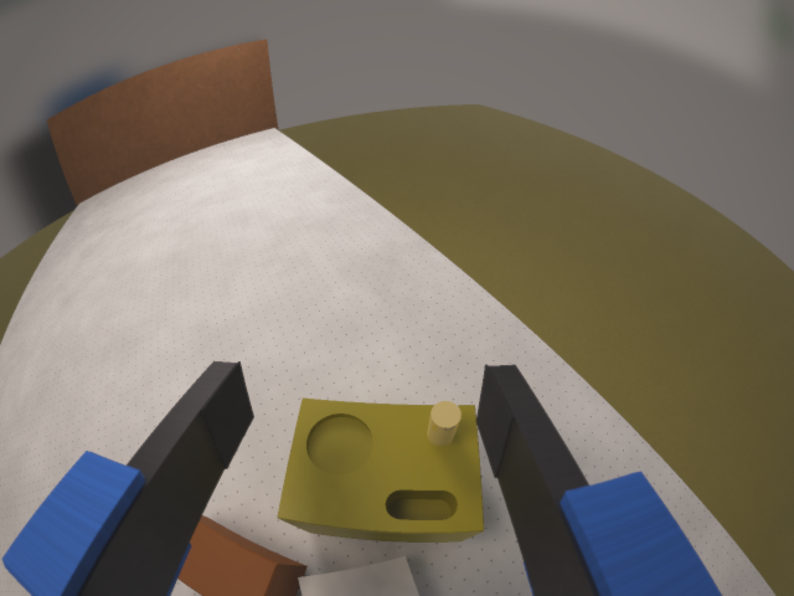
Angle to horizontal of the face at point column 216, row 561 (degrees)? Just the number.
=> 0
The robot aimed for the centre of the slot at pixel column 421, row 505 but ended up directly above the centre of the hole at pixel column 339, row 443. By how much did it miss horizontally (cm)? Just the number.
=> 5
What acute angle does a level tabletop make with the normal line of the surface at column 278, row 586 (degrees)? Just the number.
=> 0
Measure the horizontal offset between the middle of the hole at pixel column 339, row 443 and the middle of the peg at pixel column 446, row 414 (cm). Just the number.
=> 5
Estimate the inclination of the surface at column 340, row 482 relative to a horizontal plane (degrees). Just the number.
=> 0
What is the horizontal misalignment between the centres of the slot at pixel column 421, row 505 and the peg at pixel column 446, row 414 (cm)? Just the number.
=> 4
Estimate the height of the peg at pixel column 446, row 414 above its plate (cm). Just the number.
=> 2
